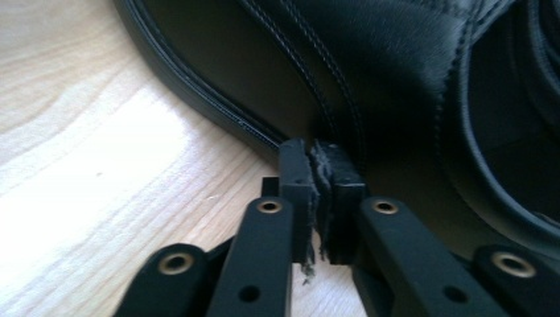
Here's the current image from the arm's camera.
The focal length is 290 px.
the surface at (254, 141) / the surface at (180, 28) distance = 2.2 inches
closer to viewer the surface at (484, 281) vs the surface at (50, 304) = the surface at (484, 281)
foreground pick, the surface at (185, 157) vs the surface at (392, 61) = the surface at (392, 61)
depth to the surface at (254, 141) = 5.1 inches
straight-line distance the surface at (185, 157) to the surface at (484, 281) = 4.4 inches
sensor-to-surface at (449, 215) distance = 3.4 inches
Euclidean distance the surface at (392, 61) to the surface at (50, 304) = 5.2 inches
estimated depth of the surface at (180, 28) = 4.6 inches
